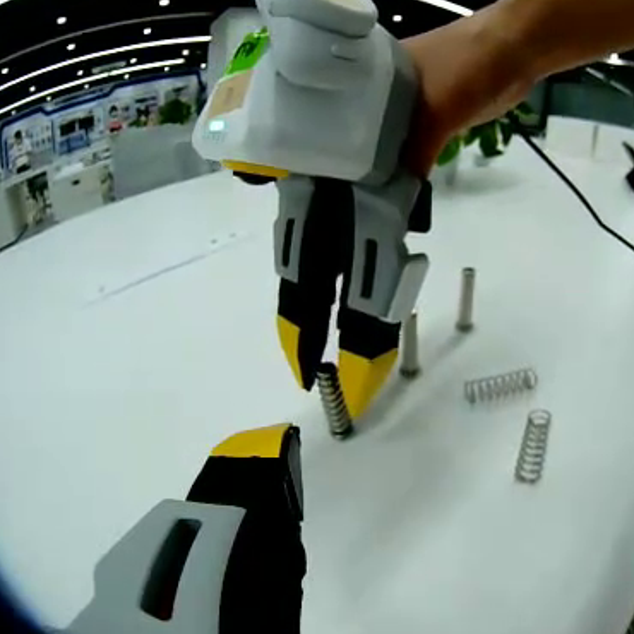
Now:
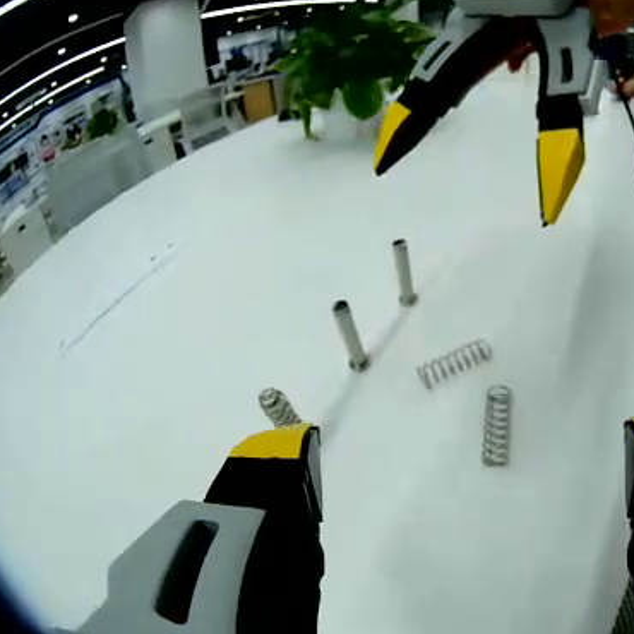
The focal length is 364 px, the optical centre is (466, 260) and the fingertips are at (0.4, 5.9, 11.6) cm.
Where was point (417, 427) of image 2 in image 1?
[456, 438]
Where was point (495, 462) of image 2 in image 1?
[527, 479]
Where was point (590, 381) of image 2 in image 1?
[626, 413]
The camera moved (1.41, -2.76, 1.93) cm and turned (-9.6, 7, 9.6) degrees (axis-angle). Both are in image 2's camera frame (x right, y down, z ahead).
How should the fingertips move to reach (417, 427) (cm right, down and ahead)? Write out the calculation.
In image 1: (456, 438)
Lens distortion: large, but it mostly cancels out here
With the camera's turn undone = (456, 438) rotated by (9.6, -7, -9.6) degrees = (437, 371)
Parallax in y = 371 - 427 = -56 px
Pixels from centre = 371 - 260 = 111 px
Depth = (focal length * move down - pixels from centre * move ahead) / parallax = (364 * (-2.76) - 111 * 1.93) / (-56) = (-1004.64 - 214.23) / (-56) = -1218.87 / (-56) = 21.8 cm
Right of the camera: about -3.2 cm
Down from the camera: about 10.9 cm
From the fingertips = (right, down, depth) - fingertips = (-3.2, 10.9, 21.8) - (0.4, 5.9, 11.6) = (-3.6, 5.0, 10.2) cm
Is that point where the fingertips would close? no
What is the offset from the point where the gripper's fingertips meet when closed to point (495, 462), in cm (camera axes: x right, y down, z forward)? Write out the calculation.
In image 1: (527, 479)
Lens distortion: large, but it mostly cancels out here
With the camera's turn undone = (527, 479) rotated by (9.6, -7, -9.6) degrees = (507, 392)
Parallax in y = 392 - 462 = -70 px
Pixels from centre = 392 - 260 = 132 px
Depth = (focal length * move down - pixels from centre * move ahead) / parallax = (364 * (-2.76) - 132 * 1.93) / (-70) = (-1004.64 - 254.76) / (-70) = -1259.4 / (-70) = 18.0 cm
Right of the camera: about 1.6 cm
Down from the camera: about 11.2 cm
From the fingertips = (right, down, depth) - fingertips = (1.6, 11.2, 18.0) - (0.4, 5.9, 11.6) = (1.2, 5.3, 6.4) cm
Is that point where the fingertips would close? no
